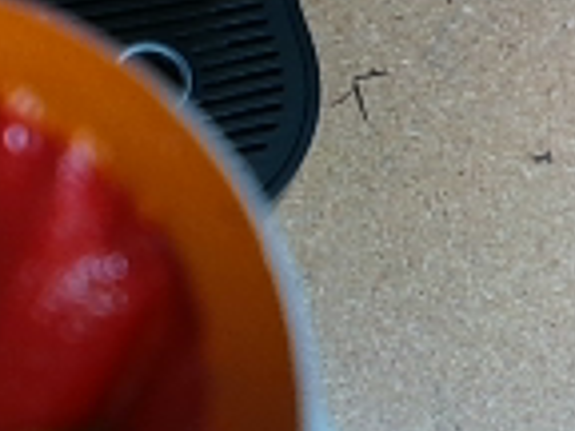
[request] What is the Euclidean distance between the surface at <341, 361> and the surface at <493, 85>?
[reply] 126 mm
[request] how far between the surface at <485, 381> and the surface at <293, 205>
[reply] 92 mm
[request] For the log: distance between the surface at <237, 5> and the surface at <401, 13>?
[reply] 75 mm
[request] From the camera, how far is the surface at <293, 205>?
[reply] 439 mm
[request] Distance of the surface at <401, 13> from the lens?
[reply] 471 mm
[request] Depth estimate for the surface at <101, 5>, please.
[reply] 421 mm
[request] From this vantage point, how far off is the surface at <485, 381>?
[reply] 431 mm
